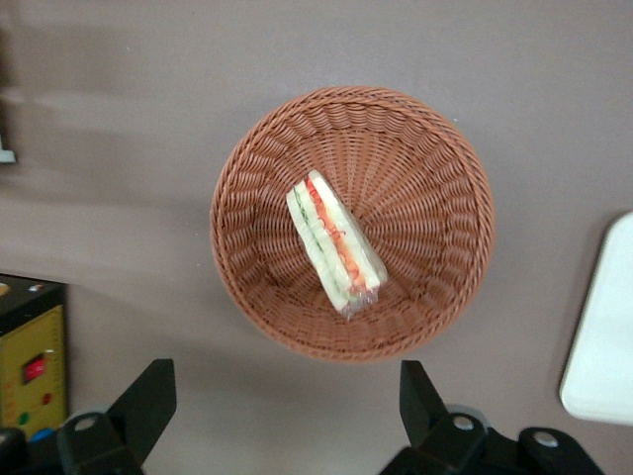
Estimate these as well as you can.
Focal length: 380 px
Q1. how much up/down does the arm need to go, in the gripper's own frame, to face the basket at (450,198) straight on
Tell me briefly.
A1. Move 5.7 cm up.

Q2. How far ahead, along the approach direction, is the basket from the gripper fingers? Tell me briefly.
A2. The basket is 26.5 cm ahead.

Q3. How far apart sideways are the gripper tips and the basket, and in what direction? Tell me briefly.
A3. It comes to 15.6 cm to the right.

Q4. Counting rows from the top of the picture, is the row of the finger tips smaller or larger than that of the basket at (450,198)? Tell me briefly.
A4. The row number is larger for the finger tips.

